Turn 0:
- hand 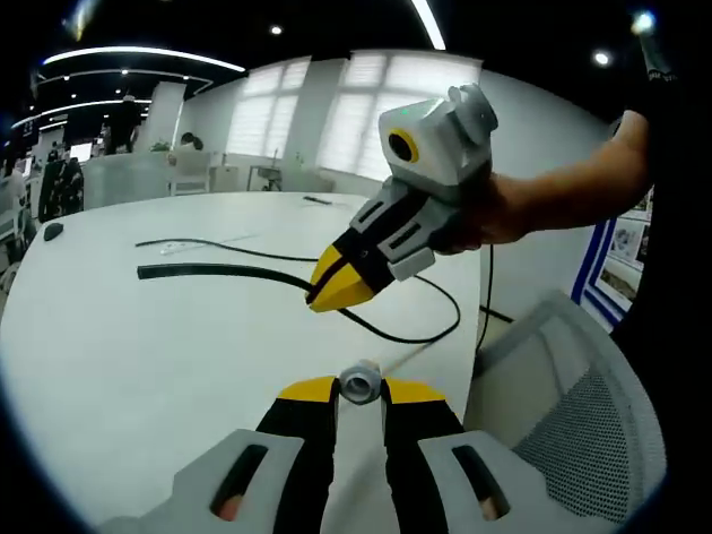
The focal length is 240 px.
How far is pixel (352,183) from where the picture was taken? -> The depth is 2.79 m.
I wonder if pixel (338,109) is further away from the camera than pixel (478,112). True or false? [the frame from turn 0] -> True
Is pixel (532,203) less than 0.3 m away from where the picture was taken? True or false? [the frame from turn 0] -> True
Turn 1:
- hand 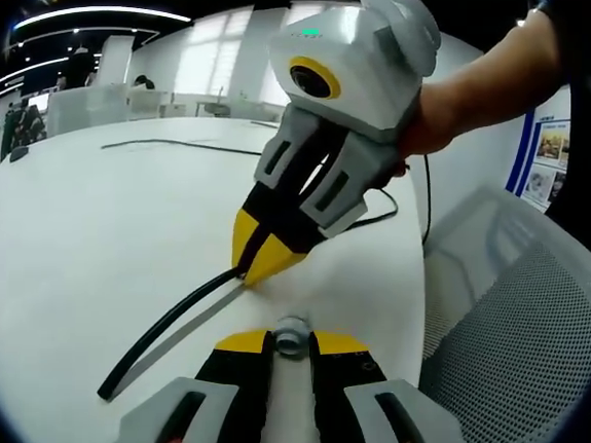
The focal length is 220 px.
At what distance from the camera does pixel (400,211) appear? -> Maybe 0.44 m.
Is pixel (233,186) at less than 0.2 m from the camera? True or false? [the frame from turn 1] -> False
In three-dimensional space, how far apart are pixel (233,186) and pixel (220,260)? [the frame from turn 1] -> 0.17 m or so.
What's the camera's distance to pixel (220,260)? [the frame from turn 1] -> Around 0.17 m.
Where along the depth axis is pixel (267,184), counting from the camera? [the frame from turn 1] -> 0.15 m or so.
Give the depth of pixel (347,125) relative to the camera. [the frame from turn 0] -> About 2.65 m.
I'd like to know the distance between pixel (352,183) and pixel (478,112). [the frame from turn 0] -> Looks like 2.84 m.
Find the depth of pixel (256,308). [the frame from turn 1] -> 0.14 m.
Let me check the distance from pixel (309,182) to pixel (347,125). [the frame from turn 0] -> It comes to 1.40 m.
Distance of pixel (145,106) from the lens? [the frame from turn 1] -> I'd say 2.05 m.
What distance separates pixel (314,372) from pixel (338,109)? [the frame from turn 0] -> 3.26 m
